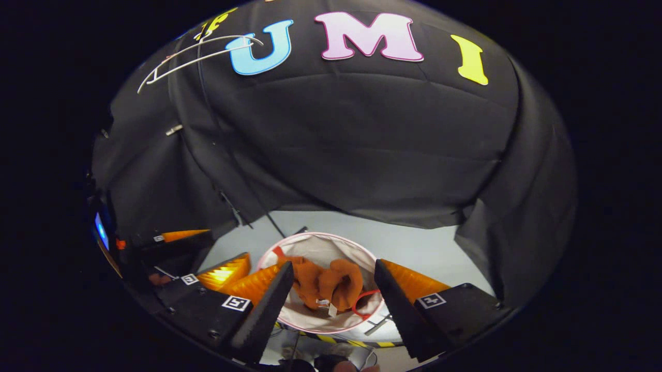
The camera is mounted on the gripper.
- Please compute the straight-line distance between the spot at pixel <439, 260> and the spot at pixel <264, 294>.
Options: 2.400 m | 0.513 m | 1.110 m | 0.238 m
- 1.110 m
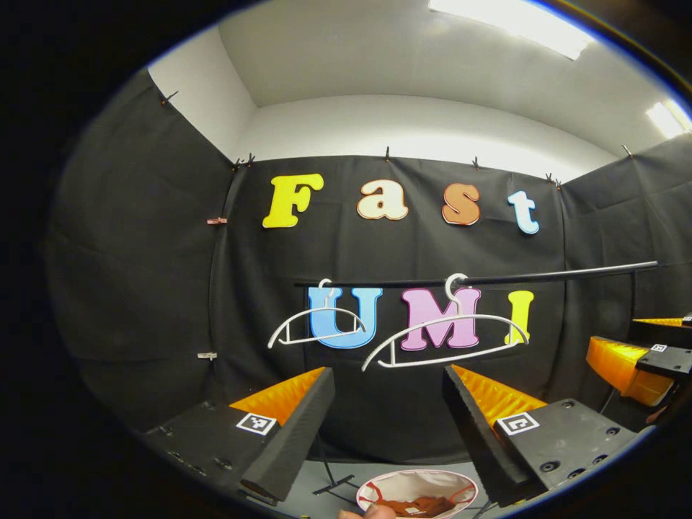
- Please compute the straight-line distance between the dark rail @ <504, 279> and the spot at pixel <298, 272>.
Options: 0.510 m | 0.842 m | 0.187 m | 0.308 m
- 0.842 m
